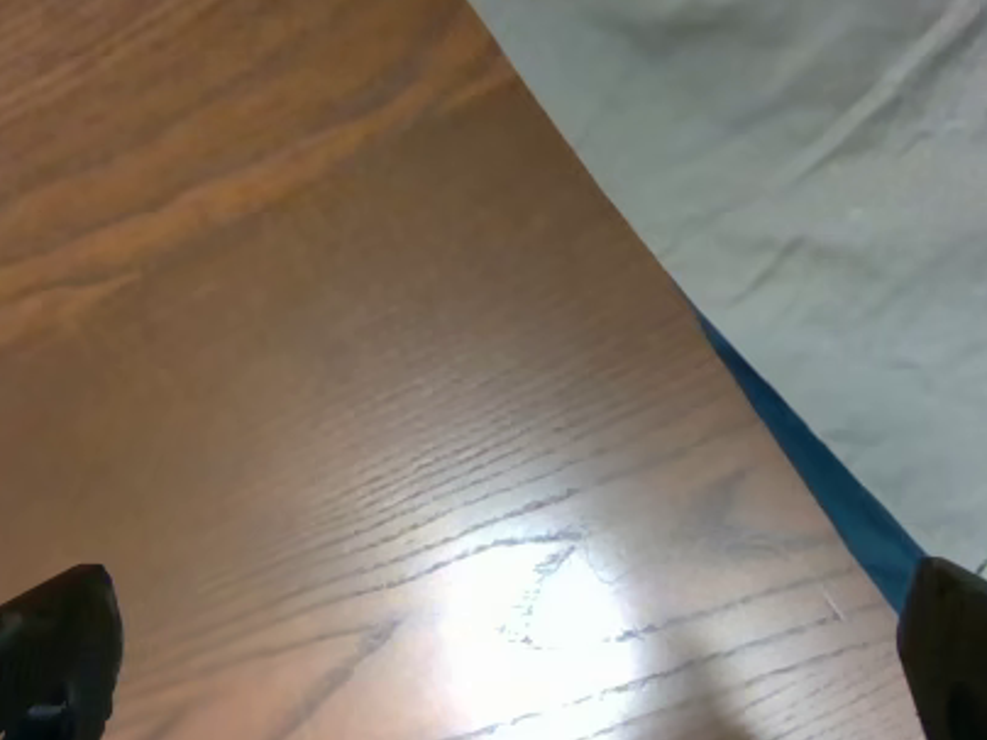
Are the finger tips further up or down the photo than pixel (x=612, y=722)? up
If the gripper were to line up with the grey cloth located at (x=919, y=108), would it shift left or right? right
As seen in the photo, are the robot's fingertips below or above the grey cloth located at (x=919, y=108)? below
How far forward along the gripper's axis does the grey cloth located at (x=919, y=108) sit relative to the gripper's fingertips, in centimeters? about 22.9cm
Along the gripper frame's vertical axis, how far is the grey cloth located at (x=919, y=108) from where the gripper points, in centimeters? up: 2.7cm
